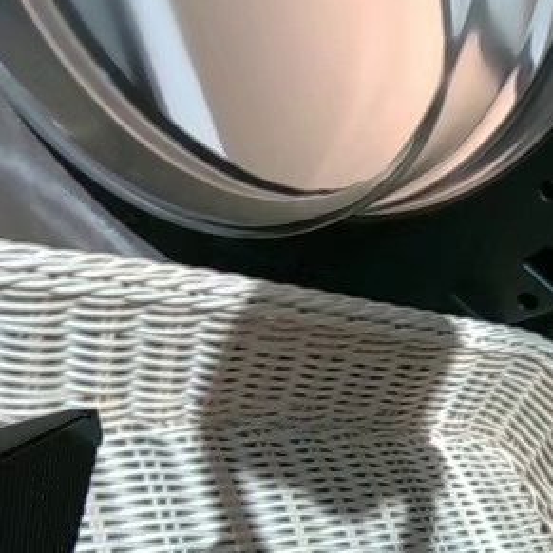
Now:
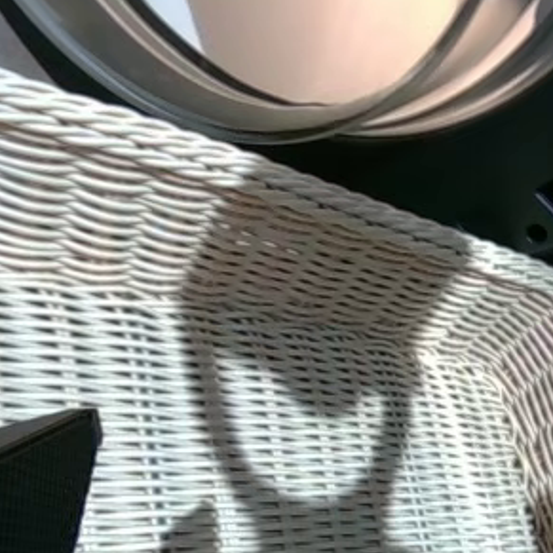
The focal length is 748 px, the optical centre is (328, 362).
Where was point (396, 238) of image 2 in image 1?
[378, 329]
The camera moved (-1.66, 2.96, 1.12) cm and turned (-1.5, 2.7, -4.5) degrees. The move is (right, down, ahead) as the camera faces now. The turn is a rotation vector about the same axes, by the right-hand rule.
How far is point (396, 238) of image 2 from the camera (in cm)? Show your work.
In image 1: (378, 329)
Lens distortion: small
Without the rotation = (378, 329) rotated by (1.5, -2.7, 4.5) degrees = (346, 312)
Parallax in y = 312 − 238 = 74 px
Pixels from centre = 312 − 362 = -50 px
Depth = (focal length × move down − pixels from centre × move ahead) / parallax = (748 × 2.96 − (-50) × 1.12) / 74 = (2214.08 − (-56)) / 74 = 2270.08 / 74 = 30.7 cm
